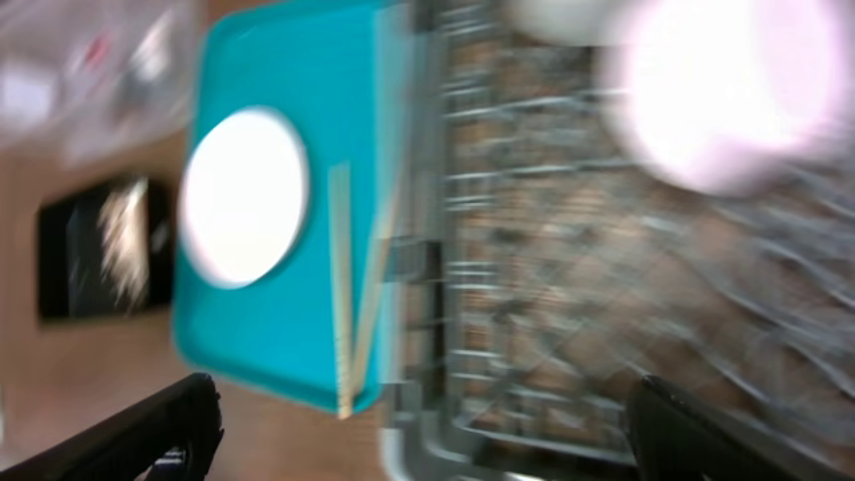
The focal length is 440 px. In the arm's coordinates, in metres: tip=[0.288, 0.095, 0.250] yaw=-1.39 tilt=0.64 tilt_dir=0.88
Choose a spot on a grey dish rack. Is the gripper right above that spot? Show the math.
Grey dish rack: pixel (595, 279)
Going straight down, the gripper lands at: (573, 300)
Offset right in the picture ≈ 0.015 m
Offset up in the picture ≈ 0.017 m
Picture right, in the arm's axes = (cos(yaw), sin(yaw)) = (cos(-1.39), sin(-1.39)) = (0.180, -0.984)
Picture up, in the arm's axes = (-sin(yaw), cos(yaw)) = (0.984, 0.180)
Move = offset right · picture right + offset up · picture up = 0.015 · (0.180, -0.984) + 0.017 · (0.984, 0.180) = (0.019, -0.012) m
Target = tip + move = (0.288, 0.095) + (0.019, -0.012) = (0.307, 0.083) m
Distance to move = √(0.019² + (-0.012)²) = 0.022 m
Lined up (within 0.02 m)? 0.022 ≥ 0.02, so no
